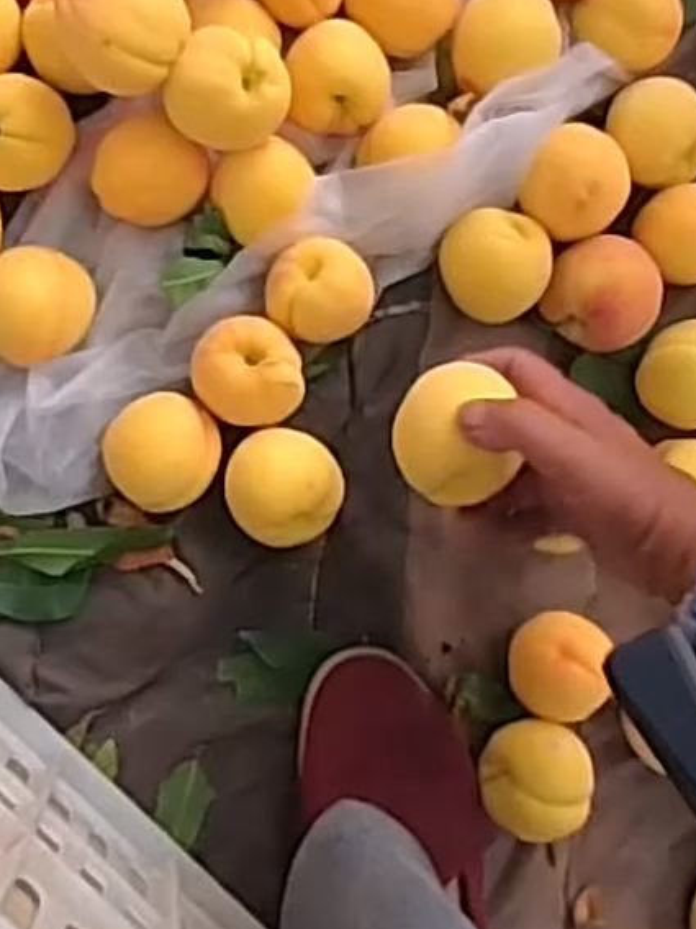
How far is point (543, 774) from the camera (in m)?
0.57
